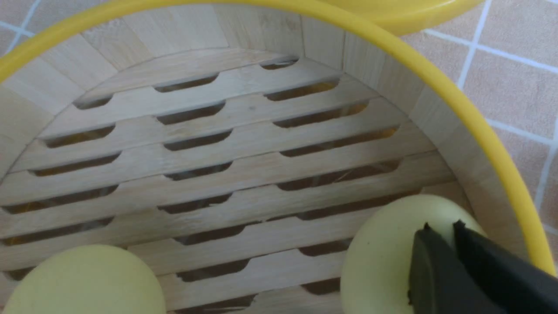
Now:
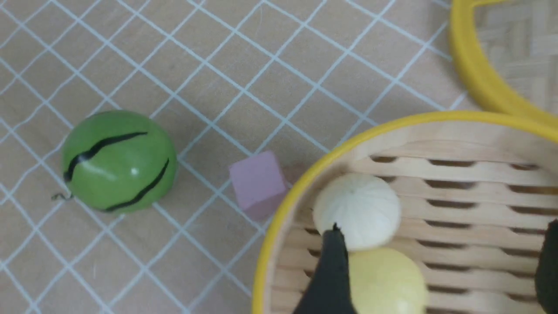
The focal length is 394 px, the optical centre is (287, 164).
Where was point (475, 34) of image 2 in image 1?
out of view
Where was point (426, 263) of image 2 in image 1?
[177, 238]
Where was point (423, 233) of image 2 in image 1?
[166, 195]
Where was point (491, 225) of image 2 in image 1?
[256, 156]
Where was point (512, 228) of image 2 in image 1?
[283, 152]
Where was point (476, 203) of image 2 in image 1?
[229, 130]
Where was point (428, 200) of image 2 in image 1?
[165, 145]
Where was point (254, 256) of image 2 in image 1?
out of view
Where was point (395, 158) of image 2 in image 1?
[110, 97]
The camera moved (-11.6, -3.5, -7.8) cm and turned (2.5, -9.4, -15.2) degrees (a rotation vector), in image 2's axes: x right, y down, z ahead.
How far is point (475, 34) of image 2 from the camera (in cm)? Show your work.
In image 1: out of view, so can't triangulate
Depth ≈ 29.9 cm
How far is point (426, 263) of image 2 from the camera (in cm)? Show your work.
In image 1: (177, 238)
Lens distortion: small
With the camera's turn undone = (177, 238) rotated by (-2.5, 9.4, 15.2) degrees = (226, 231)
Disparity in x = 226 - 426 = -200 px
Pixels from centre = 226 - 287 = -61 px
Depth = (focal length * move right - pixels from centre * move ahead) / disparity = (394 * (-11.6) - (-61) * (-7.8)) / (-200) = (-4570.4 - 475.8) / (-200) = -5046.2 / (-200) = 25.2 cm
